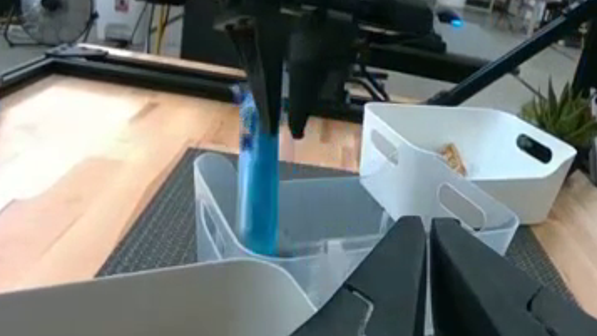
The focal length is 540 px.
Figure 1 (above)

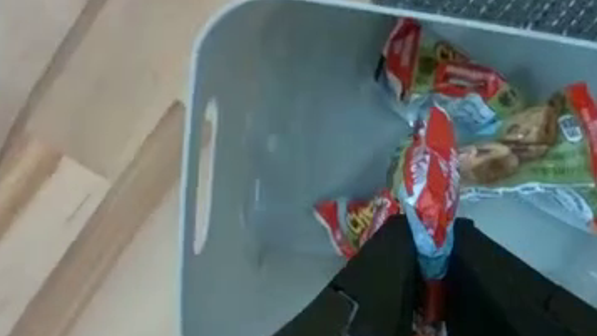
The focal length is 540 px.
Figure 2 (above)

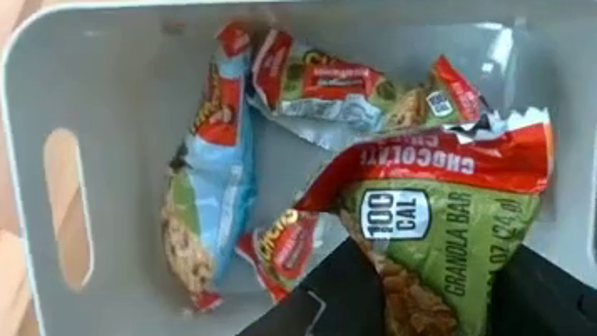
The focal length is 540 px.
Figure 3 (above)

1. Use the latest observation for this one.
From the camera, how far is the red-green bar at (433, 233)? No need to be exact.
77 mm.
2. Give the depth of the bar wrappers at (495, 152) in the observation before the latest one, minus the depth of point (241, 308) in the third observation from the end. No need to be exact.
-59 mm.
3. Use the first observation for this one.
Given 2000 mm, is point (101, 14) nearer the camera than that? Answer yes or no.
No.
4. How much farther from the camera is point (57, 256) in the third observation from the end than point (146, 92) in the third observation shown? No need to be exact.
179 mm.
